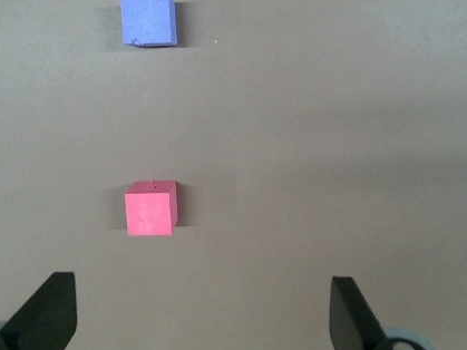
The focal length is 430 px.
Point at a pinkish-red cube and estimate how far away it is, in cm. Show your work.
Location: (151, 208)
Edges: (153, 181), (153, 235)
Span in pixels = 235 - 181 = 54 px
Real span ≈ 7.6 cm
Distance = focal length × real span / span in pixels = 430 × 7.6 / 54 = 60.5 cm
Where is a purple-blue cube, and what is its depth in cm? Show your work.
Location: (148, 21)
Edges: (122, 20), (175, 20)
Span in pixels = 175 - 122 = 53 px
Real span ≈ 6.5 cm
Distance = focal length × real span / span in pixels = 430 × 6.5 / 53 = 52.7 cm
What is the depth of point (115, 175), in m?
0.629
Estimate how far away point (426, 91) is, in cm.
60.6
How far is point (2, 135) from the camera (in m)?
0.619
